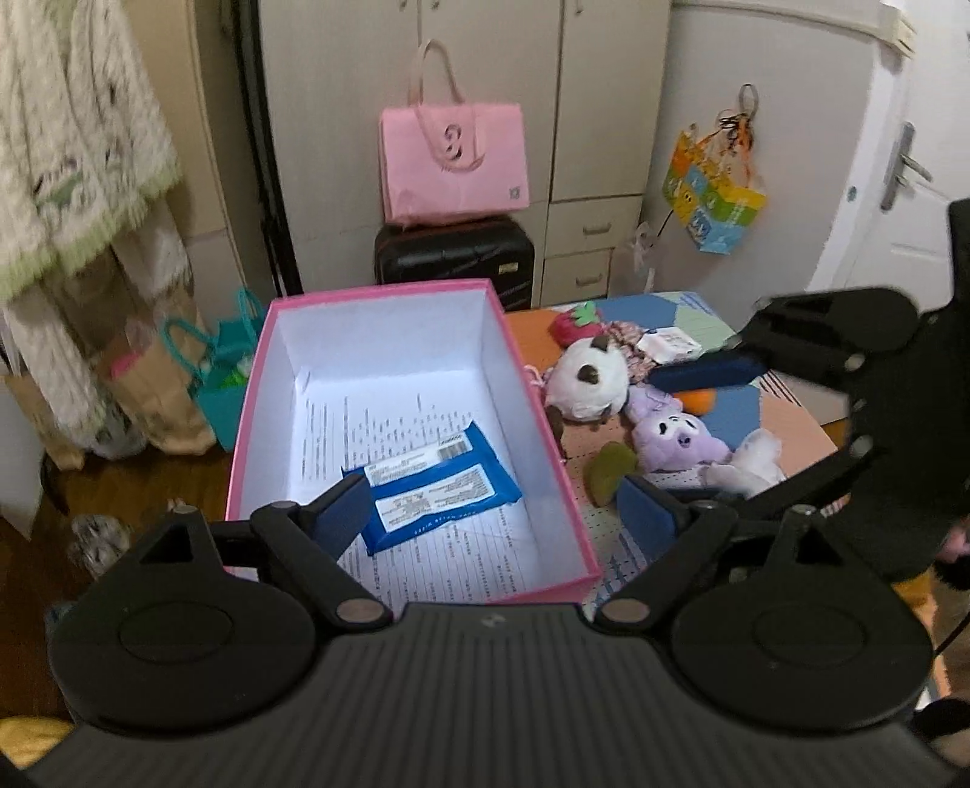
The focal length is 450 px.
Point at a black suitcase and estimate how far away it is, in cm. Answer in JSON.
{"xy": [455, 258], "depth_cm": 94.2}
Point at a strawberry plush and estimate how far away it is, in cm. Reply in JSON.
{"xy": [573, 325], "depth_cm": 47.6}
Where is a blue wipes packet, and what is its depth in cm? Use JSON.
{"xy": [434, 485], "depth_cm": 34.2}
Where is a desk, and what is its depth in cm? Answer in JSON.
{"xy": [789, 419], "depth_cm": 43.6}
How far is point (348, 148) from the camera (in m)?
0.886
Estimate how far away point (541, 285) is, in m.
1.385
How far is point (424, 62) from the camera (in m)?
0.809
